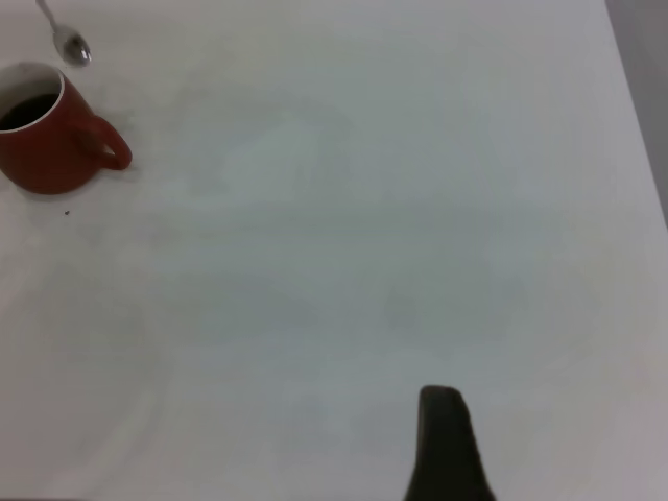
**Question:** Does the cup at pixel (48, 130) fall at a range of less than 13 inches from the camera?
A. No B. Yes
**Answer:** A.

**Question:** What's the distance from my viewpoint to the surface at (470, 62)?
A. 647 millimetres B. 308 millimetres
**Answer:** A.

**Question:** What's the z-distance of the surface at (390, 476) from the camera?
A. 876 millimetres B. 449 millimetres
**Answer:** B.

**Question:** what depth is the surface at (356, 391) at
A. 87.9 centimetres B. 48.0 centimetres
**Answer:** B.

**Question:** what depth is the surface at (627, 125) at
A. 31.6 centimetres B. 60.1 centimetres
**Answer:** B.

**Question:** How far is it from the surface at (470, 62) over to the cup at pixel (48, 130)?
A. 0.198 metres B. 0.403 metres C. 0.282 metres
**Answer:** B.

